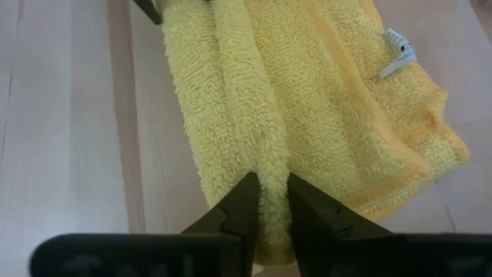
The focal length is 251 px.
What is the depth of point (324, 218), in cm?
6.6
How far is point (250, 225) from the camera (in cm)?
6.7
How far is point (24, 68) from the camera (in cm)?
15.1
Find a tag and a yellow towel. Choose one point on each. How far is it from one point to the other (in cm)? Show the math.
Tag: pixel (405, 55), depth ≈ 11.2 cm
Yellow towel: pixel (307, 115), depth ≈ 11.6 cm
Offset in the image plane ≈ 5.1 cm
Depth offset = 11.6 − 11.2 = 0.4 cm
Distance = √(offset in the image plane² + depth offset²) = √(5.1² + 0.4²) = 5.1 cm
